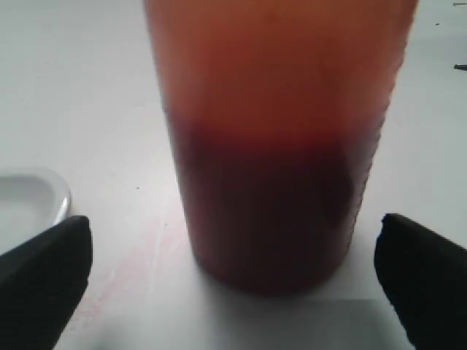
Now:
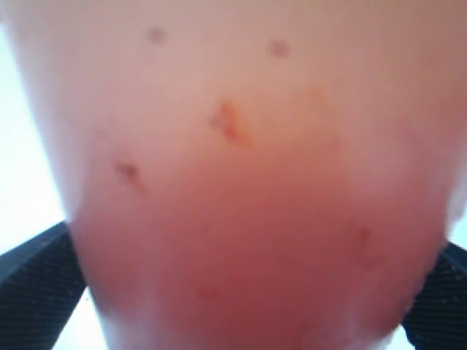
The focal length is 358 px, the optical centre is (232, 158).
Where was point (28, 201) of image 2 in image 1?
[68, 130]
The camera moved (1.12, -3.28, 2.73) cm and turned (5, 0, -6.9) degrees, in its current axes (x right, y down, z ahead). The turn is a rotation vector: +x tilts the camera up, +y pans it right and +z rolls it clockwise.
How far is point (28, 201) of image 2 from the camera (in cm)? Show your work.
In image 1: (68, 130)
Lens distortion: small
Corrected for the turn = (68, 130) rotated by (-5, 0, 6.9) degrees = (72, 142)
Disparity in y = 142 - 201 = -59 px
Pixels from centre = 142 - 158 = -16 px
Depth = (focal length · move down - pixels from centre · move ahead) / disparity = (358 · (-3.28) - (-16) · 2.73) / (-59) = (-1174.24 - (-43.68)) / (-59) = -1130.56 / (-59) = 19.2 cm
